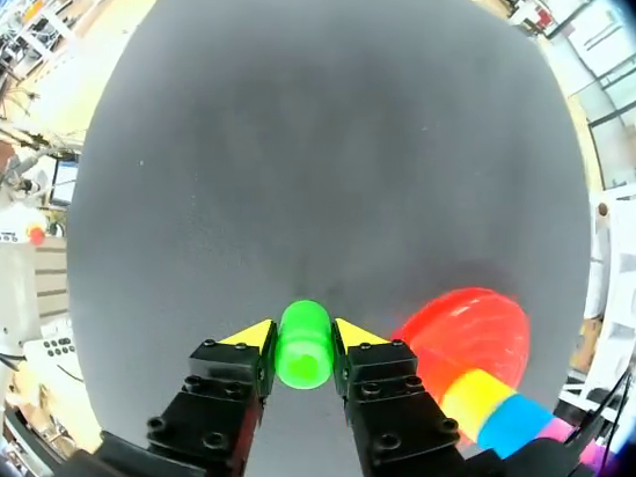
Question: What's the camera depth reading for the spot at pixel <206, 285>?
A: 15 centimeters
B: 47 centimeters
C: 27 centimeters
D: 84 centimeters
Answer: A: 15 centimeters

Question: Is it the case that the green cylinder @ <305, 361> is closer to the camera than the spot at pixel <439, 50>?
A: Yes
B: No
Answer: A: Yes

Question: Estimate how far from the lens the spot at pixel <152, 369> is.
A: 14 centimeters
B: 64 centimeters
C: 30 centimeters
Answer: A: 14 centimeters

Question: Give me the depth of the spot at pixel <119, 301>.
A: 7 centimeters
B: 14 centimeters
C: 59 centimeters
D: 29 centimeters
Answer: B: 14 centimeters

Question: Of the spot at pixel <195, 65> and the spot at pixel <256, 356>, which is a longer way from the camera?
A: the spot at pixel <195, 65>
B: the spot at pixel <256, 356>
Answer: A: the spot at pixel <195, 65>

